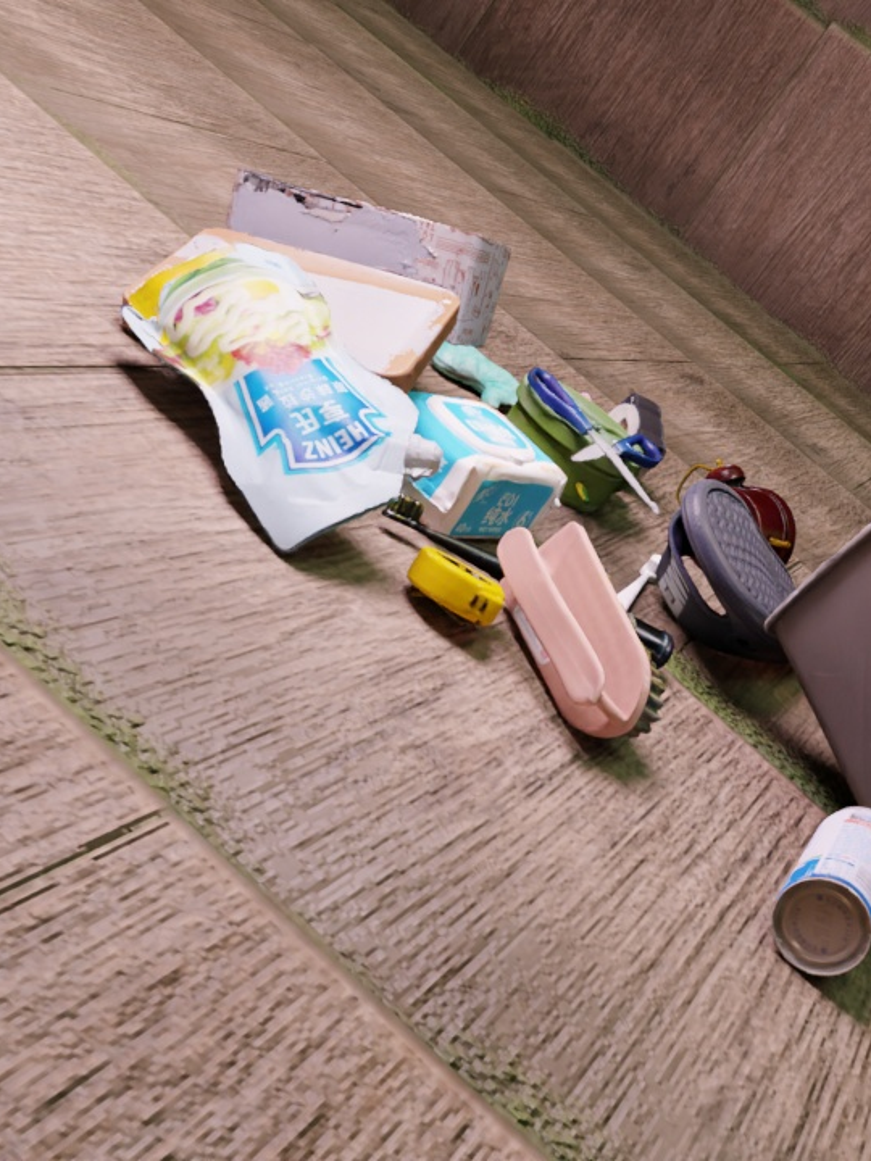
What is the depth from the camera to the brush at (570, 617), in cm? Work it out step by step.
Opposite edges: (521, 527), (625, 737)
Physical span across the view ≈ 13.4 cm
Span in pixels = √((625 − 521)² + (737 − 527)²) = 234 px
Focal length ≈ 1480 px
Depth = focal length × physical span / span in pixels = 1480 × 13.4 / 234 = 84.8 cm
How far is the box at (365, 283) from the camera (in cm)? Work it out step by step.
Opposite edges: (210, 229), (476, 345)
Physical span across the view ≈ 19.0 cm
Span in pixels = √((476 − 210)² + (345 − 229)²) = 290 px
Depth = focal length × physical span / span in pixels = 1480 × 19.0 / 290 = 97.0 cm
